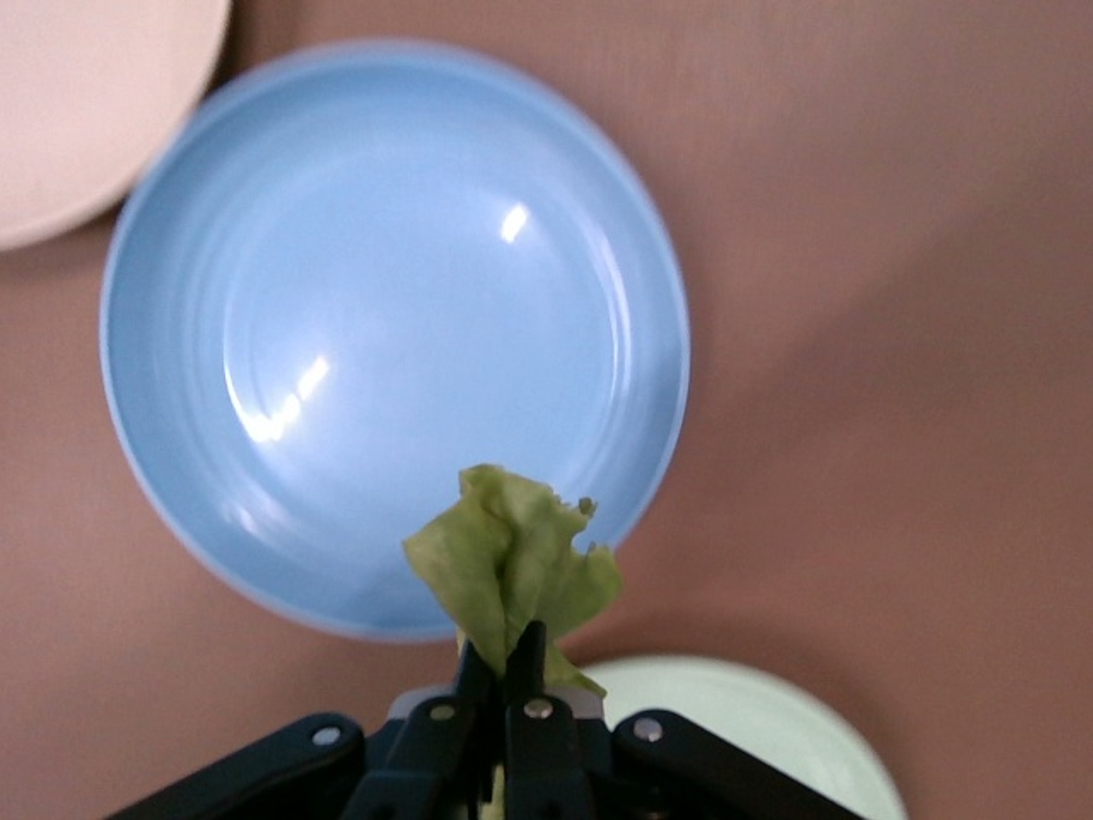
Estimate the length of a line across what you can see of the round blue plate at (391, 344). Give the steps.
Actual span ≈ 19.7 cm
Edges: (136, 473), (644, 193)
Span in the image = √((644 − 136)² + (473 − 193)²) = 580 px
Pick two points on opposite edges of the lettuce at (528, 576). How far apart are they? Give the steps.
Actual span ≈ 5.2 cm
Edges: (405, 555), (618, 592)
Span in the image = √((618 − 405)² + (592 − 555)²) = 216 px
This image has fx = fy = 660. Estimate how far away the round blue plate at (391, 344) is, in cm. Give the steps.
Distance from the camera = focal length × actual span / span in the image = 660 × 19.7 / 580 = 22.4 cm
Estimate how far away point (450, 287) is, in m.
0.233
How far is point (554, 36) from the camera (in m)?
0.225
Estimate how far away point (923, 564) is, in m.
0.254
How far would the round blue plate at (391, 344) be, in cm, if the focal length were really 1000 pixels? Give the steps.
Distance from the camera = focal length × actual span / span in the image = 1000 × 19.7 / 580 = 34.0 cm
